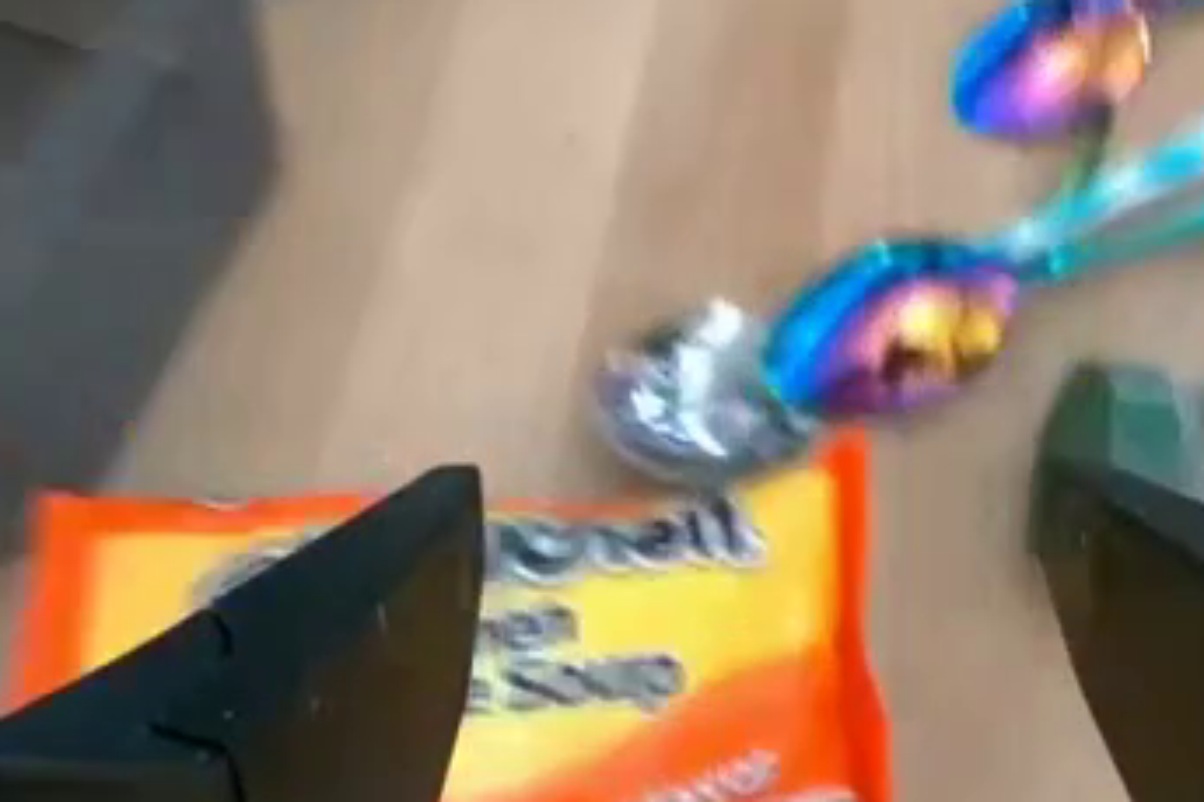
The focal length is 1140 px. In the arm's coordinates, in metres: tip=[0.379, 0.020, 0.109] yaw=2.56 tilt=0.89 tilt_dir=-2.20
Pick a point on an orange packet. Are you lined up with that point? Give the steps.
Orange packet: at (666, 779)
Going straight down, the gripper lands at: (693, 673)
Error right in the picture ≈ -0.004 m
Error up in the picture ≈ -0.014 m
Picture right, in the arm's axes = (cos(yaw), sin(yaw)) = (cos(2.56), sin(2.56)) = (-0.836, 0.549)
Picture up, in the arm's axes = (-sin(yaw), cos(yaw)) = (-0.549, -0.836)
Move = error right * picture right + error up * picture up = -0.004 * (-0.836, 0.549) + (-0.014) * (-0.549, -0.836) = (0.011, 0.010) m
New position = tip + move = (0.379, 0.020) + (0.011, 0.010) = (0.390, 0.030) m
Length of the move = sqrt(0.011^2 + 0.010^2) = 0.015 m
Lined up (within 0.02 m)? 0.015 < 0.02, so yes
